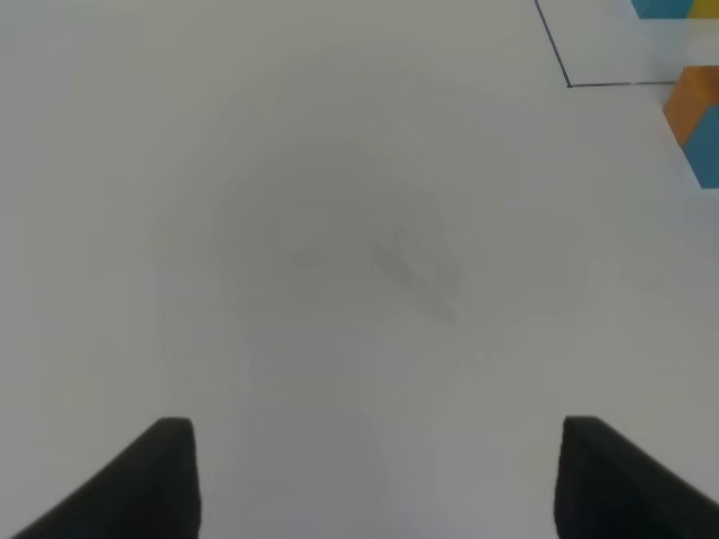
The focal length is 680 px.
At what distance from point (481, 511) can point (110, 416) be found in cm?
19.9

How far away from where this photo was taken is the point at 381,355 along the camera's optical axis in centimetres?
39.1

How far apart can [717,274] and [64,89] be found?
470 mm

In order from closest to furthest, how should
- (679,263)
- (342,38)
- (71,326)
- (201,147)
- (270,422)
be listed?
(270,422) → (71,326) → (679,263) → (201,147) → (342,38)

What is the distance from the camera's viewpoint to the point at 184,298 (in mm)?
411

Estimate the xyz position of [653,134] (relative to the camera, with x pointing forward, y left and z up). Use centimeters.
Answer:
(49.9, -21.3, 9.5)

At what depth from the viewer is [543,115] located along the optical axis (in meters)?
0.509

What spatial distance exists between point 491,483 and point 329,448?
85 mm

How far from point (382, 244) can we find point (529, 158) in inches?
5.09

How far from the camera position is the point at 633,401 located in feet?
1.237

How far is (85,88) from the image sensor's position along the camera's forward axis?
515 millimetres

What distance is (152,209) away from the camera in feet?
1.476

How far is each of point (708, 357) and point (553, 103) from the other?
21.9cm

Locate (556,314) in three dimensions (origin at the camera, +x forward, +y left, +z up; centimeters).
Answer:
(40.8, -11.8, -2.9)

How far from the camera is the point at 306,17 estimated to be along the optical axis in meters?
0.569

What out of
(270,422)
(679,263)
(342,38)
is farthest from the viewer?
(342,38)

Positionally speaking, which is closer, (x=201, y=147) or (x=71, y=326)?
(x=71, y=326)

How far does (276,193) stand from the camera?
459 mm

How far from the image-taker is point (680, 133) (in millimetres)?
502

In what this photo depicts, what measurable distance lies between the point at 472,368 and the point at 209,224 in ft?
0.627

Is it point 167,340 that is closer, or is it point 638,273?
point 167,340

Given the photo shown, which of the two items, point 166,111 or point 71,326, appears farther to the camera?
point 166,111

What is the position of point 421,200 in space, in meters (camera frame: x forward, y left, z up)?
(0.457, -0.043, 0.044)
